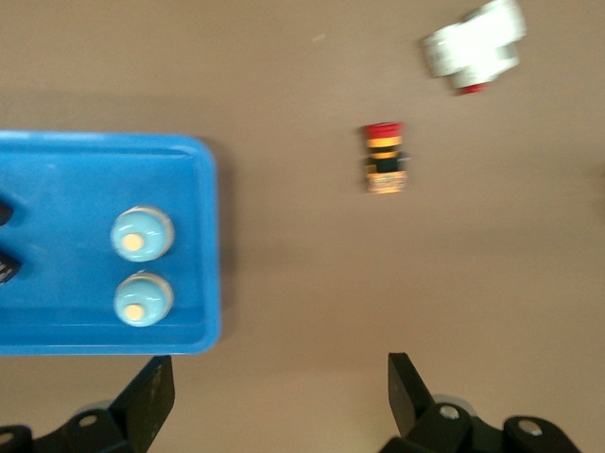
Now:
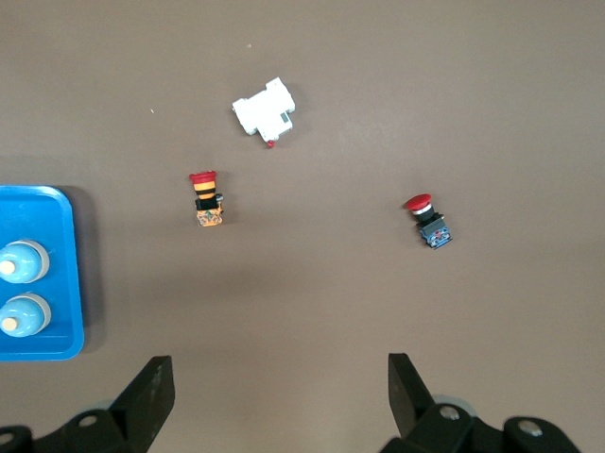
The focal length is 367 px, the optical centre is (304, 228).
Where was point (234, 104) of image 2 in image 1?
[441, 32]
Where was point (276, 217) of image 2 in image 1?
[459, 183]
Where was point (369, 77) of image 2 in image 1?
out of view
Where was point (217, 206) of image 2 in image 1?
[399, 168]
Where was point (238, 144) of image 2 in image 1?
[425, 89]
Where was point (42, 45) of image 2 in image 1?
out of view
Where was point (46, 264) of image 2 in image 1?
[170, 237]
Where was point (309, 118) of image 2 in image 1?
[518, 57]
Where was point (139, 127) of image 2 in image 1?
[301, 62]
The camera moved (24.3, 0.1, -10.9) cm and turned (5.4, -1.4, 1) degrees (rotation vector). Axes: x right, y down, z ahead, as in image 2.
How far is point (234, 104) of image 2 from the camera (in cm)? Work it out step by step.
Match in image 1: (441, 32)
Lens distortion: small
Corrected for the turn = (441, 32) rotated by (-5.4, 1.4, -1) degrees = (442, 71)
Shift in x = 442 − 234 = 208 px
Pixels from centre = 442 − 304 = 138 px
Depth = (focal length × move right − pixels from centre × move ahead) / shift = (367 × 24.3 − 138 × (-10.9)) / 208 = (8918.1 − (-1504.2)) / 208 = 10422.3 / 208 = 50.1 cm
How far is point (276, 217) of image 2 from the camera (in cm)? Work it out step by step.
Match in image 1: (459, 183)
Lens distortion: small
Corrected for the turn = (459, 183) rotated by (-5.4, 1.4, -1) degrees = (468, 215)
Shift in x = 468 − 276 = 192 px
Pixels from centre = 468 − 304 = 164 px
Depth = (focal length × move right − pixels from centre × move ahead) / shift = (367 × 24.3 − 164 × (-10.9)) / 192 = (8918.1 − (-1787.6)) / 192 = 10705.7 / 192 = 55.8 cm
